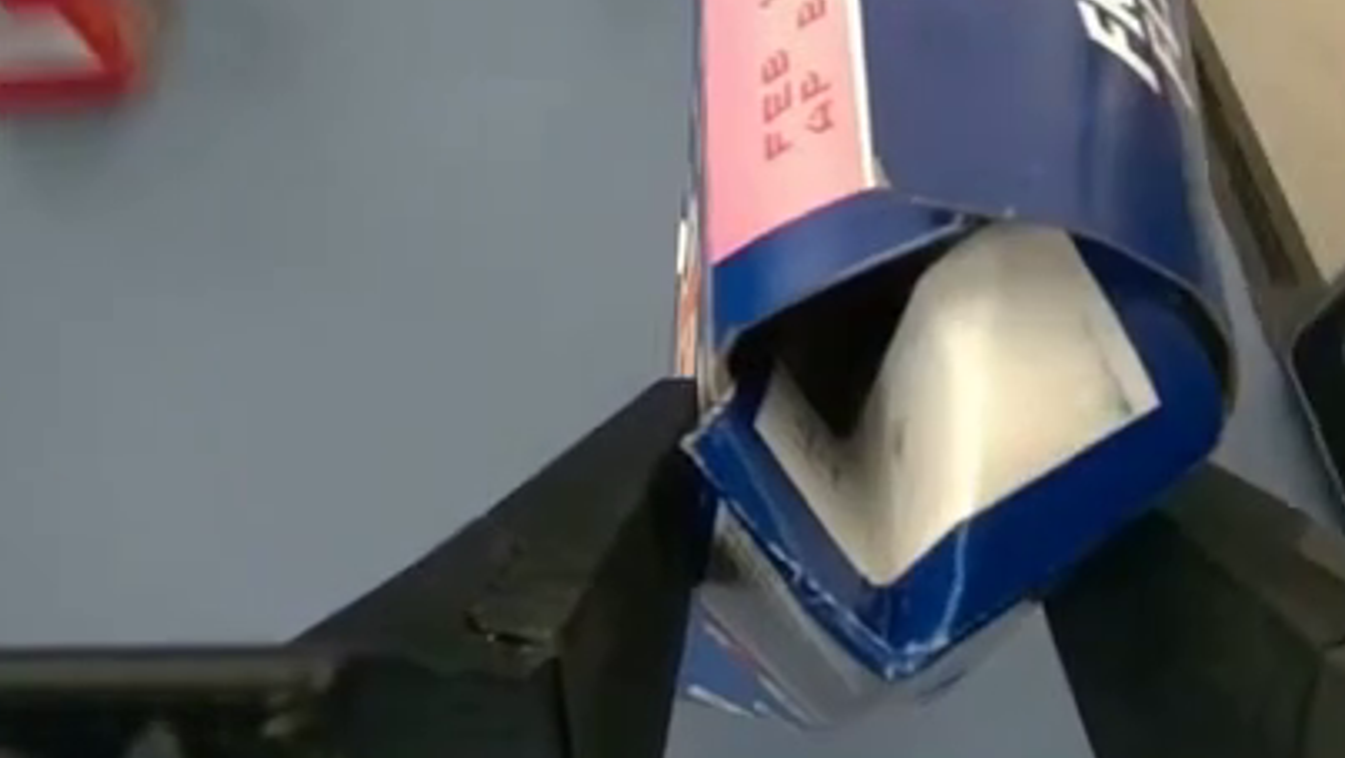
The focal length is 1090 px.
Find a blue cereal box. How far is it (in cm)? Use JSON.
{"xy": [959, 338], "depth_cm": 6.9}
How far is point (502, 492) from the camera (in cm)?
21.7
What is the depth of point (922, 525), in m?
0.068
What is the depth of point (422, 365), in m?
0.232
